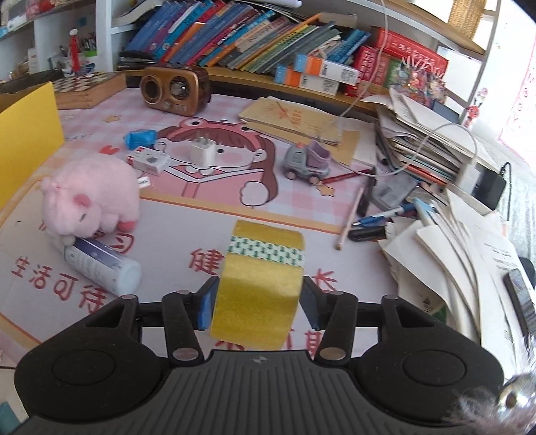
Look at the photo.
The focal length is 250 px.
1. If this photo were printed on thin paper and viewed from the front, which side would the pink plush pig near [91, 197] be on, right or left?
left
2. In 'from the camera, the white charger near [202, 152] is on the ___ of the grey toy truck near [306, 160]', which option is correct, left or right?
left
3. Name the side of the white charger near [202, 152] where the pink plush pig near [91, 197] isn't, right or left.
right
4. To bring the camera into contact with one of the pink plush pig near [91, 197] or the white charger near [202, 152], which needs less travel?
the pink plush pig
